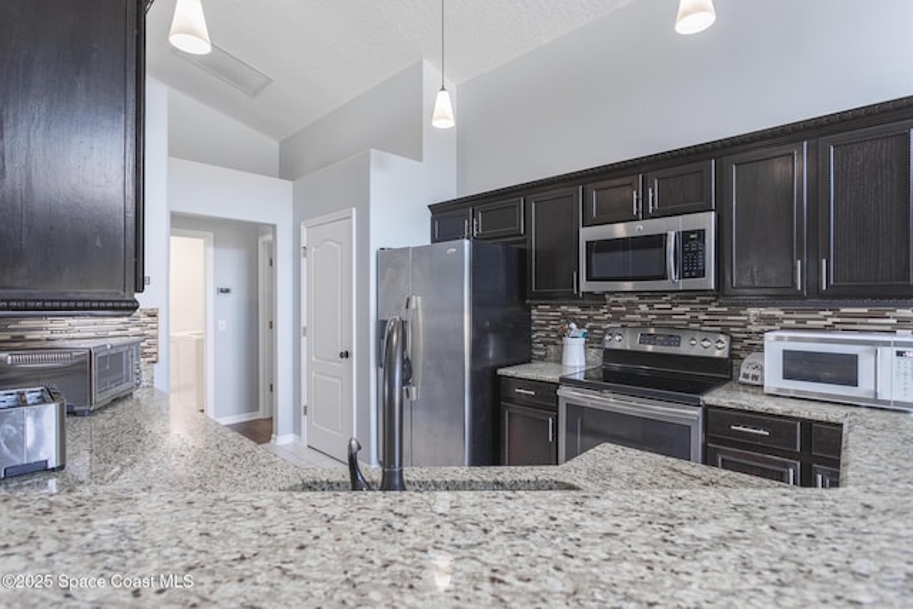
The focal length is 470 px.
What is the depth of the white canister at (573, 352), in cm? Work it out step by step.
Edge pixels: (573, 336), (573, 367)
True span ≈ 21.1 cm
Span in the image = 367 - 336 = 31 px
Depth = focal length × true span / span in the image = 470 × 21.1 / 31 = 319.9 cm
